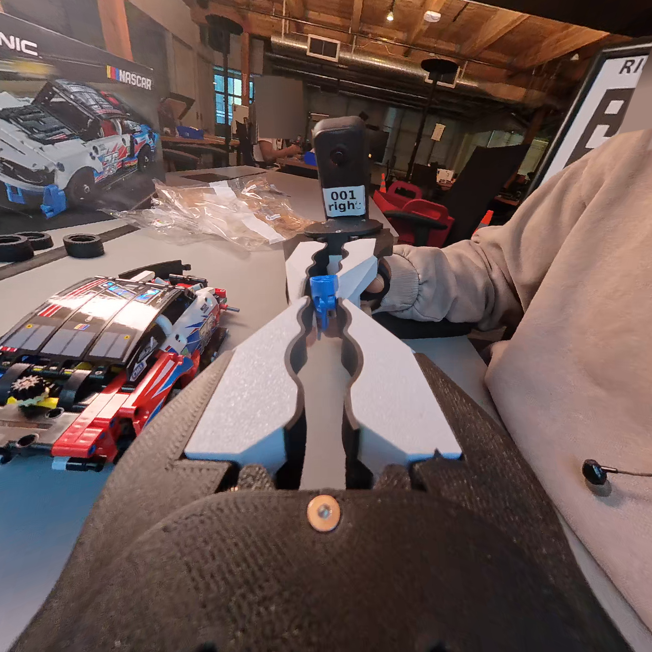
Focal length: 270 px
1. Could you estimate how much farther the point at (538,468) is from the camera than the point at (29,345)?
4.8 cm
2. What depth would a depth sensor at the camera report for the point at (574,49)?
390.2 cm
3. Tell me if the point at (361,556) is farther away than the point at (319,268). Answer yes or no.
No
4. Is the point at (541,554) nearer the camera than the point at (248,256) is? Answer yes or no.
Yes
